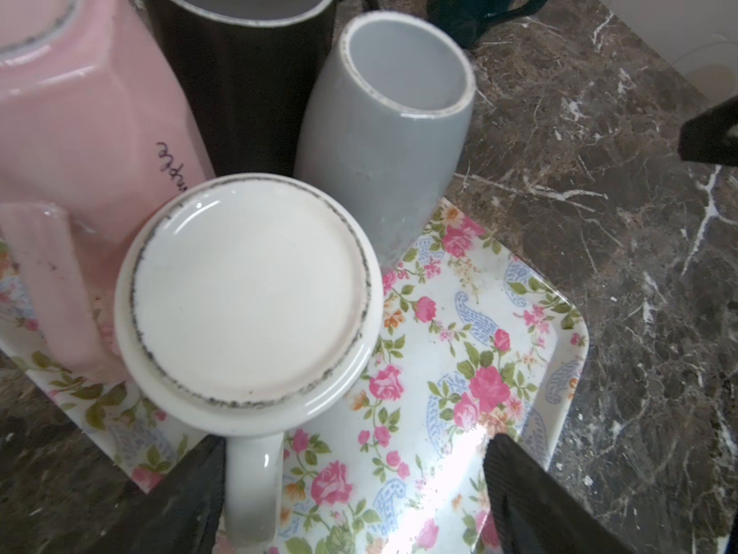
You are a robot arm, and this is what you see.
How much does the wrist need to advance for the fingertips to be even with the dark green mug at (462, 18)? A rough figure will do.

28cm

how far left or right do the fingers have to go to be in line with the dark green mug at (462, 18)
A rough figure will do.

10cm right

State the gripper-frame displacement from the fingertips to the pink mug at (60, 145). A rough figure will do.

8cm left / 8cm up / 3cm forward

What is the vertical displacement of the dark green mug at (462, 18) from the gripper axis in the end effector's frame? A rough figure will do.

16cm up

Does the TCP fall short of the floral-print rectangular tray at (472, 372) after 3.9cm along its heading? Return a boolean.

true

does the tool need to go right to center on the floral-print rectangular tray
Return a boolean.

true

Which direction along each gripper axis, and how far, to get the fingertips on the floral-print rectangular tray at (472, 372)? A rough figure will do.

7cm right / 4cm down / 8cm forward

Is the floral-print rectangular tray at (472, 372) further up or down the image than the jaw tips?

up

